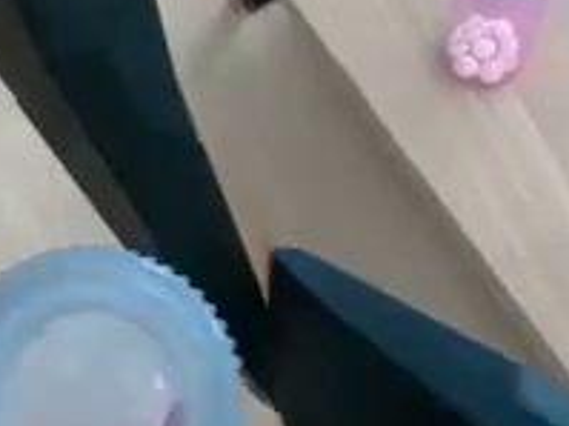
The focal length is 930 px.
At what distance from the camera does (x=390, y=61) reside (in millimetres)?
292

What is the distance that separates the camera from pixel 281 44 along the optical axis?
1.143 feet

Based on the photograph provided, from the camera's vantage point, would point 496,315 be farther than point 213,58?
No

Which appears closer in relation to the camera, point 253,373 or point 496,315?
point 253,373

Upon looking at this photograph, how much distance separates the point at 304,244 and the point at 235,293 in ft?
0.695

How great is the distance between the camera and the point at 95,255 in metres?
0.094

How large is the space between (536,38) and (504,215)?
50 millimetres

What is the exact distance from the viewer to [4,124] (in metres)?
0.343

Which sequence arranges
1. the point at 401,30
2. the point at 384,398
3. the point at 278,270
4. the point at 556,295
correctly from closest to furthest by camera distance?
the point at 384,398
the point at 278,270
the point at 556,295
the point at 401,30

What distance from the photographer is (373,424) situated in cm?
8.5

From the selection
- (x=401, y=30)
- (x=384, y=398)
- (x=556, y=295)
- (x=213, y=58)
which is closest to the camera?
(x=384, y=398)

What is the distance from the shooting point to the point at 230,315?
0.110 meters

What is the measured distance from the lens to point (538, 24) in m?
0.266

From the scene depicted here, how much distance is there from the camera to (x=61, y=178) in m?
0.334

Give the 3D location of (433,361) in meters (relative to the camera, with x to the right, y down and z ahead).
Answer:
(0.011, 0.012, 0.082)

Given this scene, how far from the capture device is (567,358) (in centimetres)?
26.3

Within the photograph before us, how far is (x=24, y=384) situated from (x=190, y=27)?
0.275 metres

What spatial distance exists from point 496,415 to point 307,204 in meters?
0.255

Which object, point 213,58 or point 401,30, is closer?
point 401,30

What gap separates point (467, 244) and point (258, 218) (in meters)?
0.076

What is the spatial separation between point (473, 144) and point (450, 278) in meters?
0.053

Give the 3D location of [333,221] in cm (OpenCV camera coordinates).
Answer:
(1.4, 0.2, 32.5)

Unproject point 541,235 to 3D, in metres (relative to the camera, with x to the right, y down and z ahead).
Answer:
(0.066, 0.005, 0.273)
